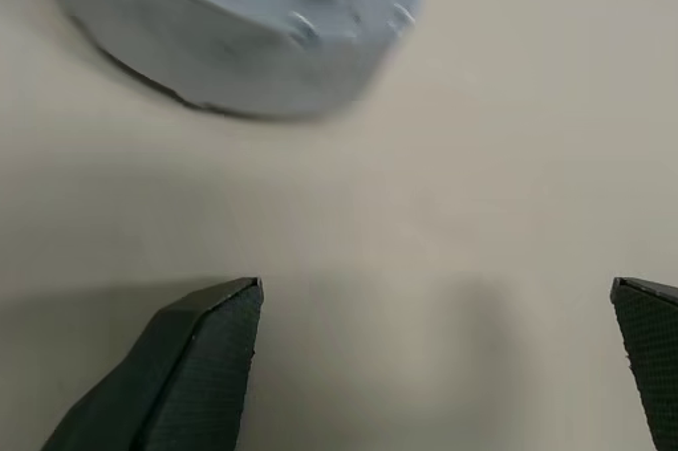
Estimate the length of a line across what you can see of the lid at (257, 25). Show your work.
Actual size: about 7.3 cm
Endpoints: (78, 25), (411, 25)
Size in the image = 411 - 78 = 333 px
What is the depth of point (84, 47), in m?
0.11
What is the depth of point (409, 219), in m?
0.14
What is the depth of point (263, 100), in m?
0.12
